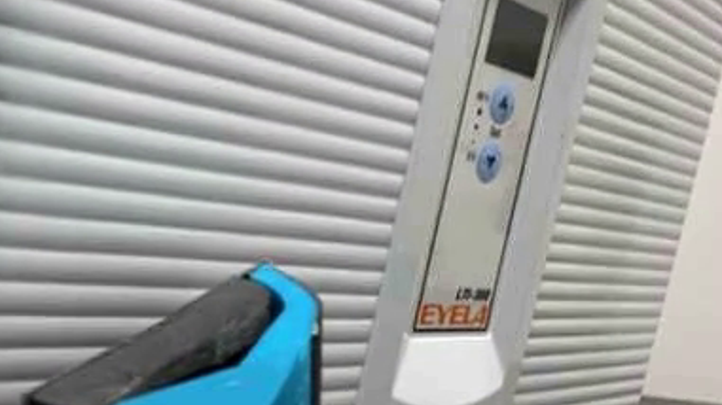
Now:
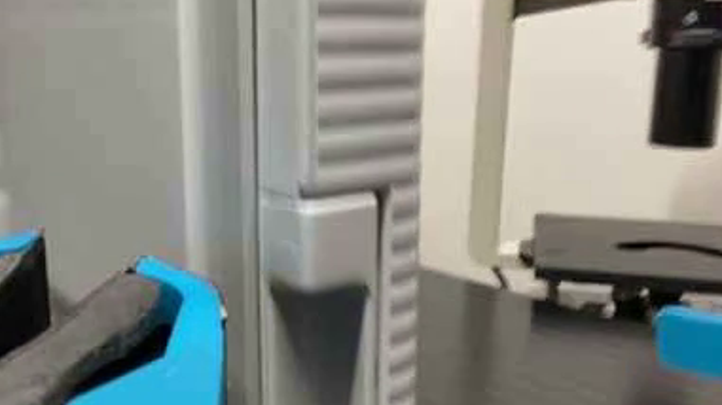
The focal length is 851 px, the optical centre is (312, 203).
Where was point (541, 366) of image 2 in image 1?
out of view
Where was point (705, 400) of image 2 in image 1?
out of view
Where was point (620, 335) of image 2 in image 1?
out of view
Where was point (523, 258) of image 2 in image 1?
out of view
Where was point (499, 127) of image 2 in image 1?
out of view
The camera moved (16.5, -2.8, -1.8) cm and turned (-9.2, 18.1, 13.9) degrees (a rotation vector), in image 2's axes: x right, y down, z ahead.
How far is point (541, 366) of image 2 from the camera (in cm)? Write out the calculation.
Match in image 1: out of view, so can't triangulate
Depth ≈ 48.7 cm
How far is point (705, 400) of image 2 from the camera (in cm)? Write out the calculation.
Match in image 1: out of view, so can't triangulate
Depth ≈ 44.7 cm
